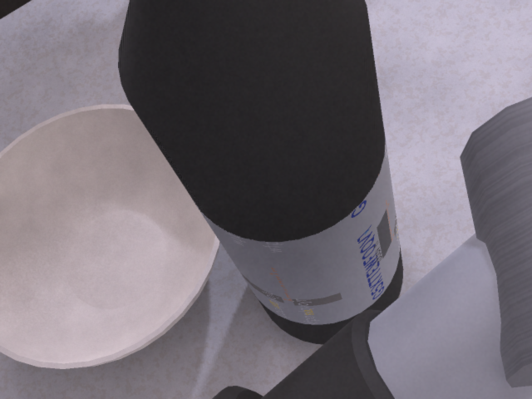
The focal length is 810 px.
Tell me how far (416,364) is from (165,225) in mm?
295

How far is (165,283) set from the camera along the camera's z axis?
49.4 cm

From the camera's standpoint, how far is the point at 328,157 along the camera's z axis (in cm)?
27.9

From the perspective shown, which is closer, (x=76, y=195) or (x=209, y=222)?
(x=209, y=222)

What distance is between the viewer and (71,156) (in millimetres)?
520

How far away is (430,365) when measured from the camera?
0.237 metres

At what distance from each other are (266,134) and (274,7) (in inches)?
1.59

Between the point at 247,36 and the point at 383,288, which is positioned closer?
the point at 247,36

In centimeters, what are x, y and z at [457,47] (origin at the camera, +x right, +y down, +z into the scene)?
(12.6, -10.0, 53.1)

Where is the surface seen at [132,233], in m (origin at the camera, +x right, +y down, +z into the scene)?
(-0.085, 0.022, 0.515)

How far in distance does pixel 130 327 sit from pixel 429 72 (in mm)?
249

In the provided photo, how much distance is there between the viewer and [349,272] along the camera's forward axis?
1.221 ft

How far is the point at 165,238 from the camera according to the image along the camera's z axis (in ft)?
1.668

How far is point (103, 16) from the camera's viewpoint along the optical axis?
604 millimetres

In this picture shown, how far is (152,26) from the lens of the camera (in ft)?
0.795

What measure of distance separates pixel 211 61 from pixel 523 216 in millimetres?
99

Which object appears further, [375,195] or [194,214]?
[194,214]
